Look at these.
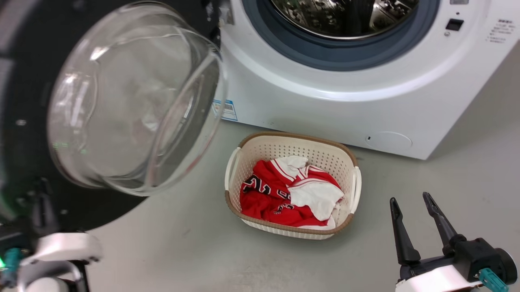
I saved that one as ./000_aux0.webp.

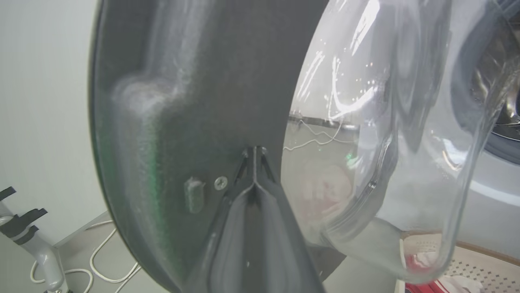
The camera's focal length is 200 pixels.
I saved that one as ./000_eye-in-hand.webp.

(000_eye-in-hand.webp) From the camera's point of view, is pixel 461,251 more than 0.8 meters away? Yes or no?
No.
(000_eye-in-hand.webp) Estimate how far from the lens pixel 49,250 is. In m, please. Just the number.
0.588
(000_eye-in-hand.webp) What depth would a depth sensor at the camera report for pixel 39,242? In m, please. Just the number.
0.583
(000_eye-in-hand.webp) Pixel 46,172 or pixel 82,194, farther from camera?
pixel 82,194
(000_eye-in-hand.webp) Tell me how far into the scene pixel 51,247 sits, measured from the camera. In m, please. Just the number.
0.606
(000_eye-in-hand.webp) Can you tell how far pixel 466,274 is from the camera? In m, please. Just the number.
0.403
